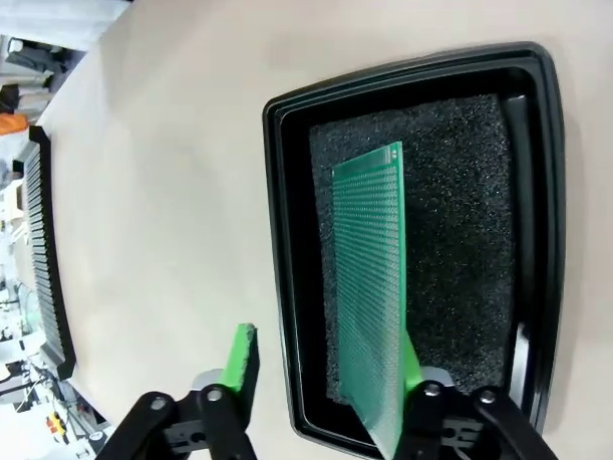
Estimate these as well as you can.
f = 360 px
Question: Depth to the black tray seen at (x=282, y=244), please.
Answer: approximately 18 centimeters

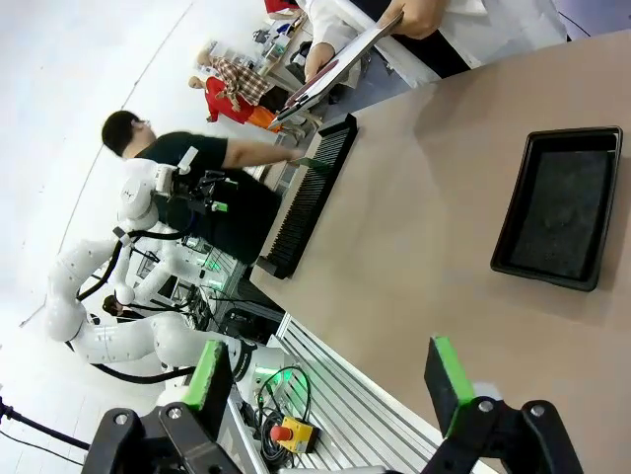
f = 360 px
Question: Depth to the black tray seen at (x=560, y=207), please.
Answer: approximately 33 centimeters

